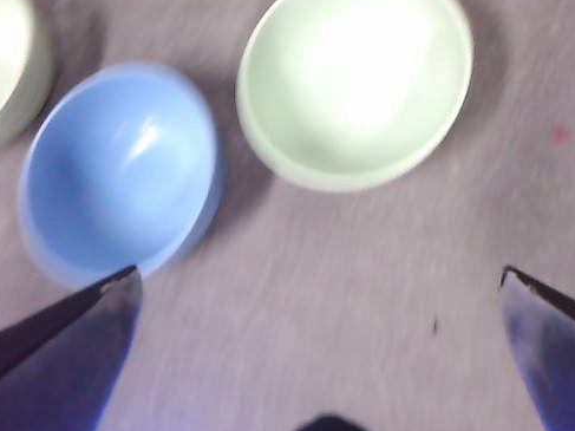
Q: Robot, how far forward along the tool axis is the blue bowl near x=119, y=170 from your fingertips? Give it in m. Number only.
A: 0.250
Q: Left of the end effector or right of it, where's the blue bowl?
A: left
